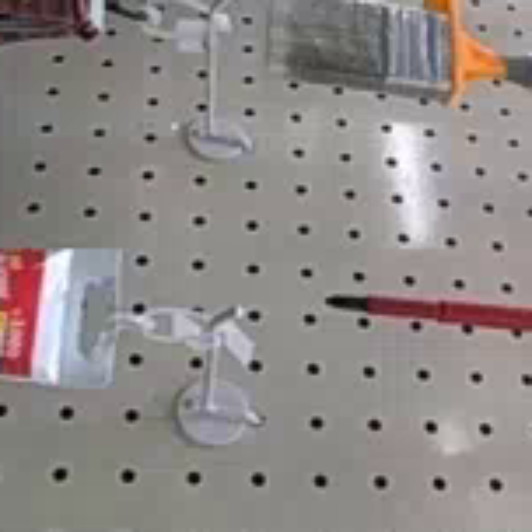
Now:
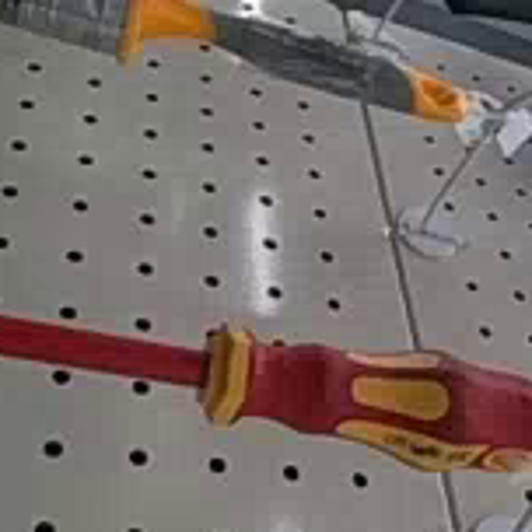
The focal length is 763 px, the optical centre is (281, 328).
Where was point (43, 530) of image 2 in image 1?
[430, 426]
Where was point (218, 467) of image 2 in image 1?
[528, 380]
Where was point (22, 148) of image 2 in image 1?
[348, 159]
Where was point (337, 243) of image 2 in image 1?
out of view
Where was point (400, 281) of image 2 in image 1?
out of view
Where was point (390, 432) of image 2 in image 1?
out of view
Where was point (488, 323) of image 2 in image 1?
out of view
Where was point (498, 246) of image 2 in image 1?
out of view
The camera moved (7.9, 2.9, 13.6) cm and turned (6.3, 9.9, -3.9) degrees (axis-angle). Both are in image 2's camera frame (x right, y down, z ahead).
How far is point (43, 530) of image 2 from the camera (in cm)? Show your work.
In image 1: (430, 426)
Lens distortion: small
Corrected for the turn = (430, 426) rotated by (-6.3, -9.9, 3.9) degrees = (288, 516)
Parallax in x = 288 - 43 = 245 px
Pixels from centre = 288 - 281 = 7 px
Depth = (focal length * move right - pixels from centre * move ahead) / parallax = (763 * 7.9 - 7 * 13.6) / 245 = (6027.7 - 95.2) / 245 = 5932.5 / 245 = 24.2 cm
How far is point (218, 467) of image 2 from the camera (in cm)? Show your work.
In image 1: (528, 380)
Lens distortion: small
Corrected for the turn = (528, 380) rotated by (-6.3, -9.9, 3.9) degrees = (384, 474)
Parallax in x = 384 - 218 = 166 px
Pixels from centre = 384 - 281 = 103 px
Depth = (focal length * move right - pixels from centre * move ahead) / parallax = (763 * 7.9 - 103 * 13.6) / 166 = (6027.7 - 1400.8) / 166 = 4626.9 / 166 = 27.9 cm
